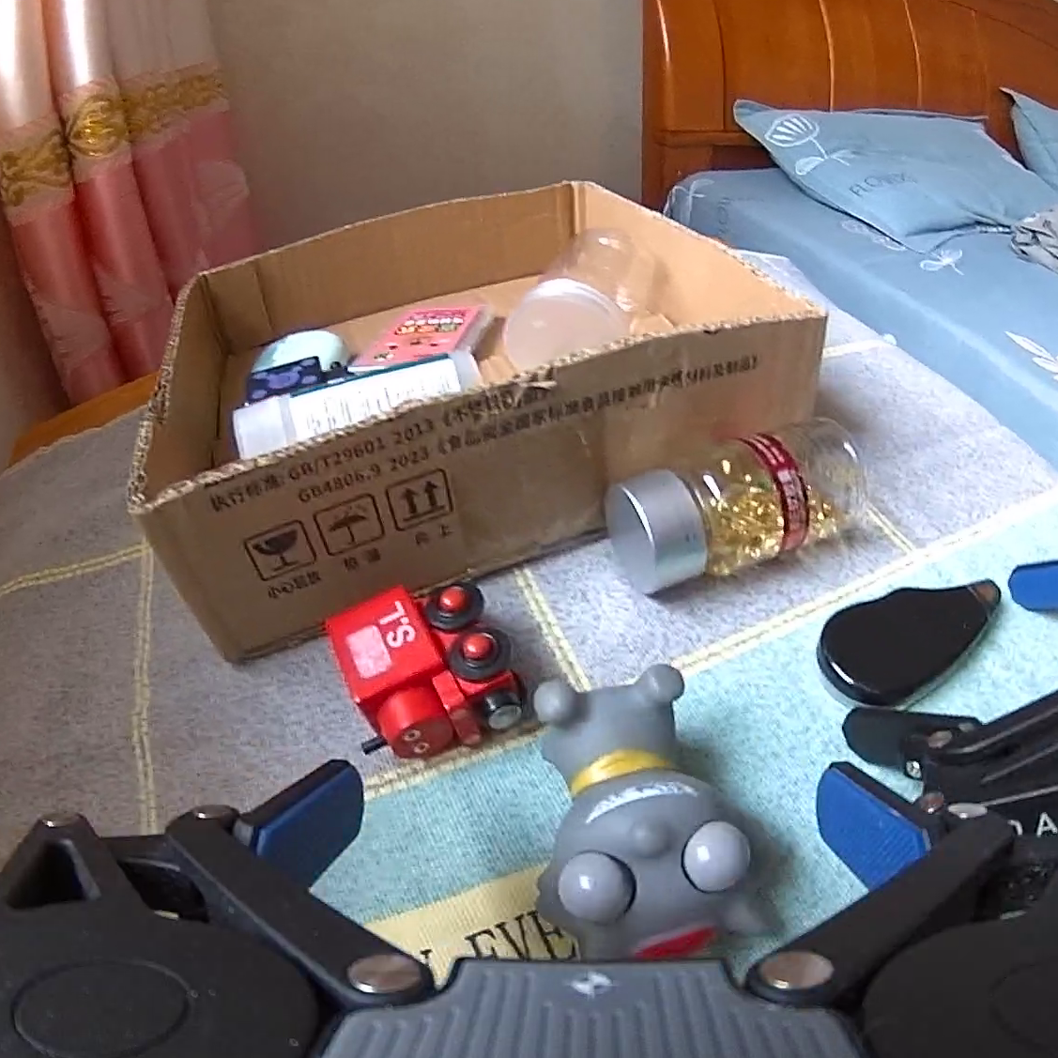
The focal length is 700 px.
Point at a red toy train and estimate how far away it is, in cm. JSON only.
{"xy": [428, 676], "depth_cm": 20.0}
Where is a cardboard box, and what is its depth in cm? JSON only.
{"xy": [491, 477], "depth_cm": 22.8}
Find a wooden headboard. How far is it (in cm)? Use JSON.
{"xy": [820, 40], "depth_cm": 95.4}
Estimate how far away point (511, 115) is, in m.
1.04
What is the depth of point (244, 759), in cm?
20.9
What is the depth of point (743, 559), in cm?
24.1
